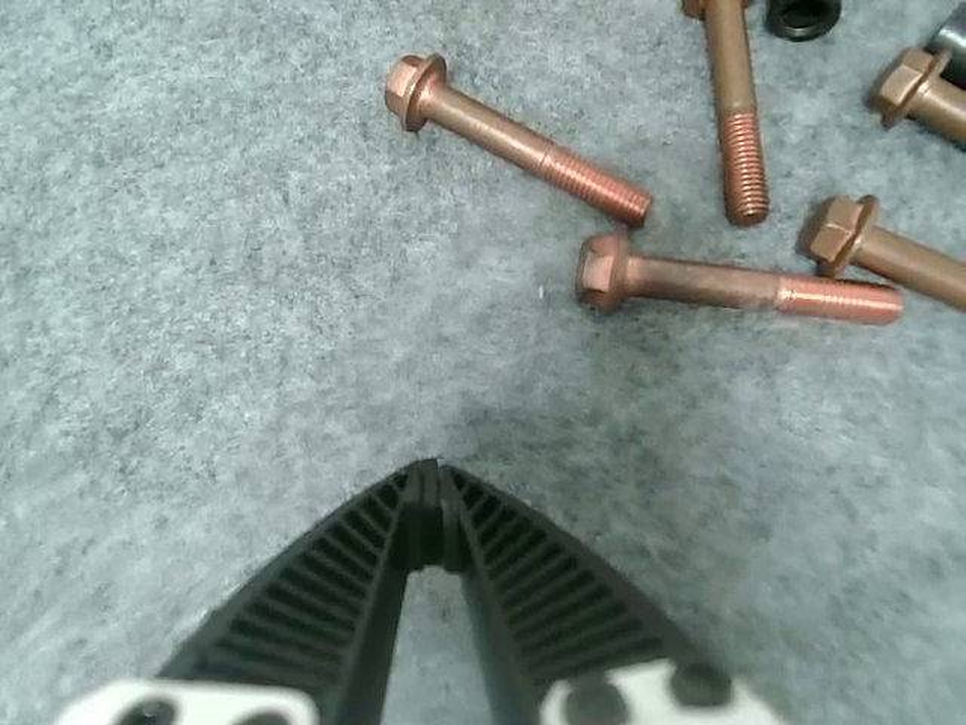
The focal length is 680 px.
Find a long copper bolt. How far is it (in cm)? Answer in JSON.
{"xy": [420, 97], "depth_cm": 17.6}
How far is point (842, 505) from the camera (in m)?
0.15
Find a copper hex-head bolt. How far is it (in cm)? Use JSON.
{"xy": [740, 136], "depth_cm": 17.3}
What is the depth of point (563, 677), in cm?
7.9
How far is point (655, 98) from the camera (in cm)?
18.7
